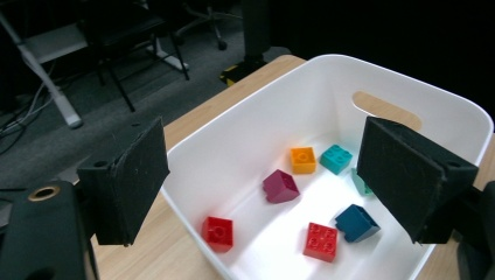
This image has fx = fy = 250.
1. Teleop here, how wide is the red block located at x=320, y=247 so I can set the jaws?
3.2 cm.
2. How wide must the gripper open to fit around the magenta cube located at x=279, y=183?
3.9 cm.
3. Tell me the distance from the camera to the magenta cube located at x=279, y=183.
31.9 cm.
